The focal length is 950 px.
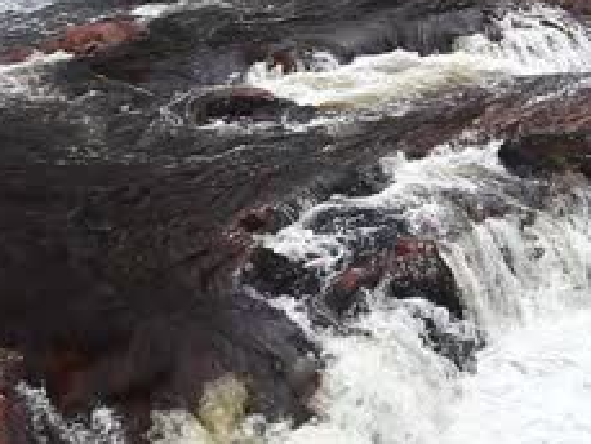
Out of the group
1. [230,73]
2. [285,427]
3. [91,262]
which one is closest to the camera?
[285,427]

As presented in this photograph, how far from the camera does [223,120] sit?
17823mm

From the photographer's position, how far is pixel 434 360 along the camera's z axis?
39.2 ft

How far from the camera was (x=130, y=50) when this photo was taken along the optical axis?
21.2m

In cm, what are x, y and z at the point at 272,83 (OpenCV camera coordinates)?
(-44, -278, 1935)

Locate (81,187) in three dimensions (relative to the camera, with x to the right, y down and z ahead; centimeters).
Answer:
(-320, -57, 1552)

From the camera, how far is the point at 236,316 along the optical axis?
12052 mm

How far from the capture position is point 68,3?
2555 cm

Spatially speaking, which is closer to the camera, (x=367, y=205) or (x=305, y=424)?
(x=305, y=424)

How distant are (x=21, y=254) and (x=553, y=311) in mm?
7253

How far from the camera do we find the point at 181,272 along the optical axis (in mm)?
13074

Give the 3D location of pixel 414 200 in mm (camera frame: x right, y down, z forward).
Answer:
(1750, -318, 14009)

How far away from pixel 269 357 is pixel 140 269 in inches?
105

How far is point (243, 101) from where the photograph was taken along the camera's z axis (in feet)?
59.0

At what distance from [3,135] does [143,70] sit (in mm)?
3687

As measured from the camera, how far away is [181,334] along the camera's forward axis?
11.8m

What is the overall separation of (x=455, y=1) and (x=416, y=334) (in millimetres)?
13297

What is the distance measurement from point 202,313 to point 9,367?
2209 mm

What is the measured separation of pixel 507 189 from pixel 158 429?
21.8 ft

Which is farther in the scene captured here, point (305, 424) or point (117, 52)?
point (117, 52)

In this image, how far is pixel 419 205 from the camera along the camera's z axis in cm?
1384

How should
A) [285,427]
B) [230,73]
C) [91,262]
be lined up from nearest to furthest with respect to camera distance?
[285,427] < [91,262] < [230,73]

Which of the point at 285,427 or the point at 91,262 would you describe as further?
the point at 91,262
